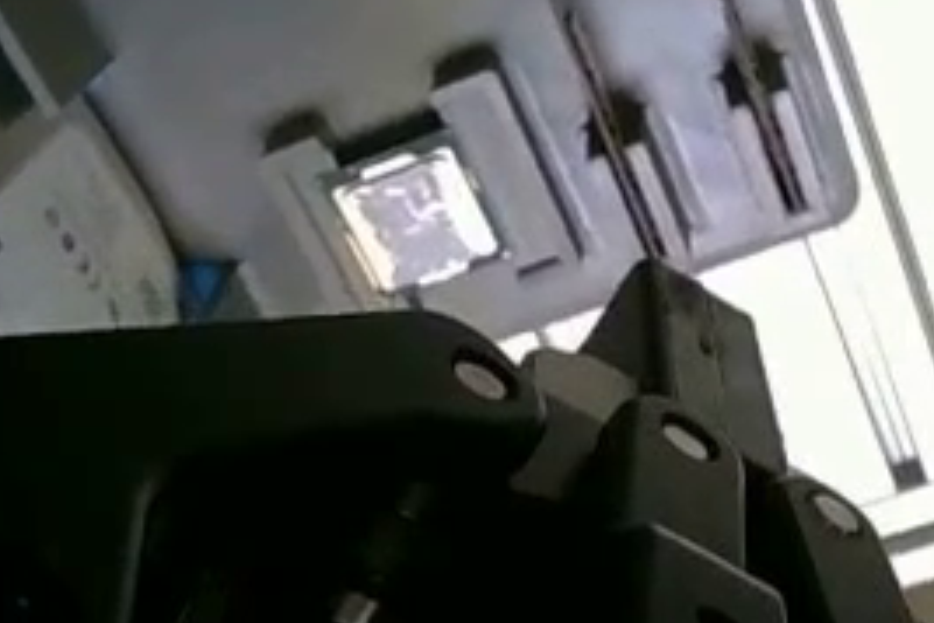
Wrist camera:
grip width for the small square silver CPU chip (centimeters):
3.5
estimated depth of the small square silver CPU chip (centimeters):
34.4
